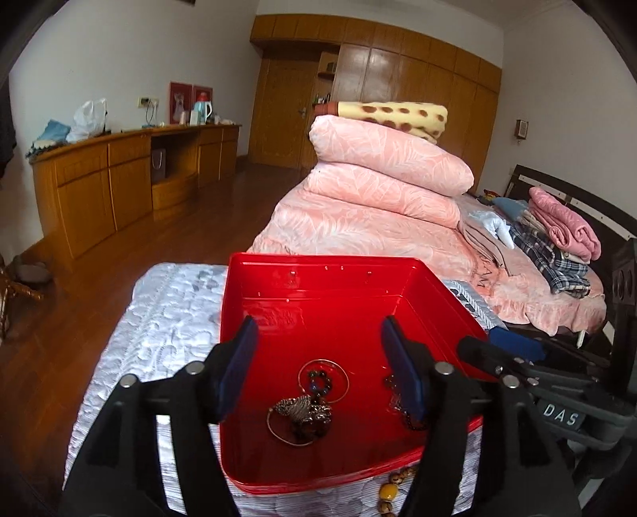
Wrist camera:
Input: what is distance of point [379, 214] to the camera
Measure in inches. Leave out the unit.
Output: 33.3
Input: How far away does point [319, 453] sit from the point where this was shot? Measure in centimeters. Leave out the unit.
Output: 14.9
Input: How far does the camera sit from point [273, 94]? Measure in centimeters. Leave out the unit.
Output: 319.7
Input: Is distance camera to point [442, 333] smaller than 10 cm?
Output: no
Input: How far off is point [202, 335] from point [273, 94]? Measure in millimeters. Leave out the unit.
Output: 4086
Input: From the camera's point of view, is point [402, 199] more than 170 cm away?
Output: no
